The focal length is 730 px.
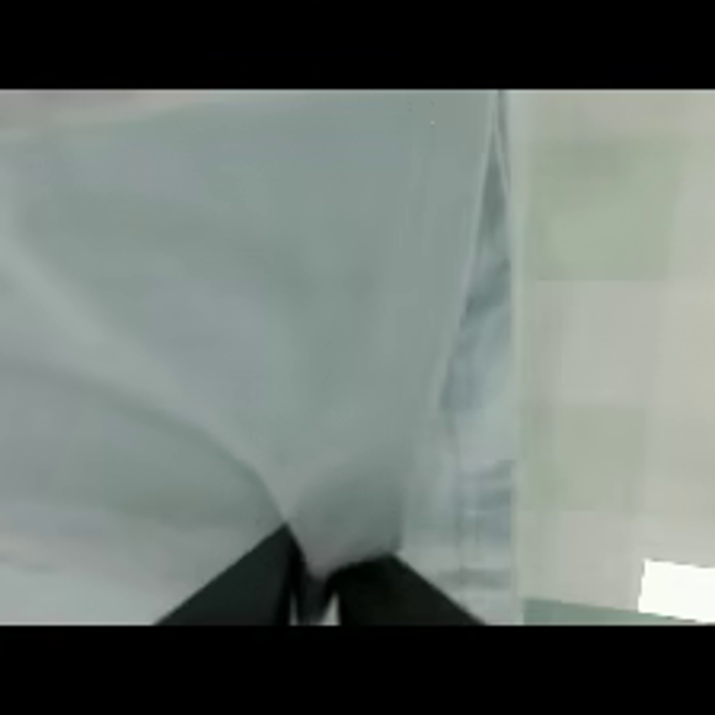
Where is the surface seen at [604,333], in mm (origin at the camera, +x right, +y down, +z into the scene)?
(89, -19, 221)

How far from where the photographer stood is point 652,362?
221 mm

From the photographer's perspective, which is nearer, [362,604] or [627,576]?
[362,604]

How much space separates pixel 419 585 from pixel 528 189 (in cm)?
12.4

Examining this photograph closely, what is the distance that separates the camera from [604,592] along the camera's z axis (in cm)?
26.1

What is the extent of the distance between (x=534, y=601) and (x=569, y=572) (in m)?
0.020

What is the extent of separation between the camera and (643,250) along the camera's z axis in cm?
21.0

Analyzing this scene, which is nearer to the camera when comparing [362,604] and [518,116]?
[362,604]

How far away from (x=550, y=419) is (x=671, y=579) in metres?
0.071

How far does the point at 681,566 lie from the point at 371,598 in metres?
0.152

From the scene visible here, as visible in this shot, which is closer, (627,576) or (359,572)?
(359,572)

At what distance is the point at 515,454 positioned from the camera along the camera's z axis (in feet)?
0.819

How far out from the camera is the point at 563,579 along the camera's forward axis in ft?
0.866

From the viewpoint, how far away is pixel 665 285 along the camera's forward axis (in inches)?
8.35

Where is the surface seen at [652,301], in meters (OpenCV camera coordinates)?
(0.100, -0.028, 0.215)

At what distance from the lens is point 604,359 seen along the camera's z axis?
224mm

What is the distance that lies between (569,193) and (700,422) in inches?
3.21

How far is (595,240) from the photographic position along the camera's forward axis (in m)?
0.211

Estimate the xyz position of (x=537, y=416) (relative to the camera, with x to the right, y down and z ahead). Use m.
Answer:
(0.075, 0.006, 0.240)

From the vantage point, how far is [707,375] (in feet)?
0.715
